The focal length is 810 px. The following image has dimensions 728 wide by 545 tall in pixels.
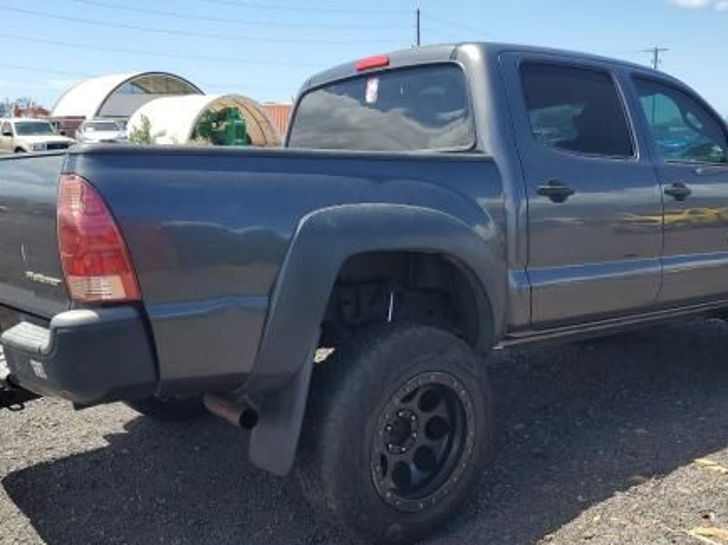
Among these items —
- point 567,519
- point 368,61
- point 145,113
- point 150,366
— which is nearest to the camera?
point 150,366

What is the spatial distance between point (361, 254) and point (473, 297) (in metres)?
0.59

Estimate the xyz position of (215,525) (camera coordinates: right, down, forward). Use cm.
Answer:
(-60, 103, 331)

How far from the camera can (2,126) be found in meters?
32.7

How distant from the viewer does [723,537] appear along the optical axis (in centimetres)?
299

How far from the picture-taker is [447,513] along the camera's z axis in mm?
3114

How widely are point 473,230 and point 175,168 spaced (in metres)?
1.22

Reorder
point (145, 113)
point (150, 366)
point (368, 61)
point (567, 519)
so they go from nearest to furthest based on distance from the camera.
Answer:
point (150, 366), point (567, 519), point (368, 61), point (145, 113)

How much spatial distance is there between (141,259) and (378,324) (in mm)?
1006

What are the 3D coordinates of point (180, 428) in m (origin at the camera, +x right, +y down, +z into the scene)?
(-0.97, 0.83, 4.36)

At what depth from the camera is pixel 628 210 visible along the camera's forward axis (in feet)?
12.5

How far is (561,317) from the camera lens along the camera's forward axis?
3.64 metres

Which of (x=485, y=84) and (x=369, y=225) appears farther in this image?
(x=485, y=84)

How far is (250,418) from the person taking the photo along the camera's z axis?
292 cm

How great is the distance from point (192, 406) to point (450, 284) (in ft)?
5.48

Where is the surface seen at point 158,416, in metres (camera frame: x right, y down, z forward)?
(-1.07, 0.76, 4.32)

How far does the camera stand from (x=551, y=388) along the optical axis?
4936 millimetres

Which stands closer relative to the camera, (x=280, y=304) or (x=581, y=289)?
(x=280, y=304)

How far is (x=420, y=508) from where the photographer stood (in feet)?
9.92

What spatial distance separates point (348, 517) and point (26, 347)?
1207 millimetres

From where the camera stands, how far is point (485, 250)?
10.5ft

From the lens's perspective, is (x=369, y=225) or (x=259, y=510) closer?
(x=369, y=225)

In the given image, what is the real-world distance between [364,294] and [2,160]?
1436 mm
